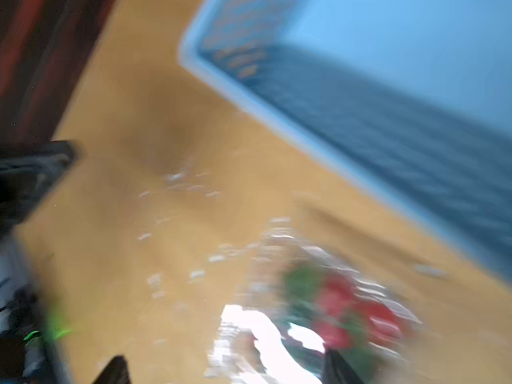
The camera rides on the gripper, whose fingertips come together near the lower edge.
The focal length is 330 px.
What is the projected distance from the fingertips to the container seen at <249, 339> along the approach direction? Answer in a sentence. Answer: In the gripper's forward direction, the gap from the tips to the container seen at <249, 339> measures 0.116 m.
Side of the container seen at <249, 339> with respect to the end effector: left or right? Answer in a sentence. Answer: To line up with the container seen at <249, 339>, the gripper must shift right.
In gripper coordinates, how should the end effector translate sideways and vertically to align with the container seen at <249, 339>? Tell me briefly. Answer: Shift 0.027 m to the right and 0.127 m down.
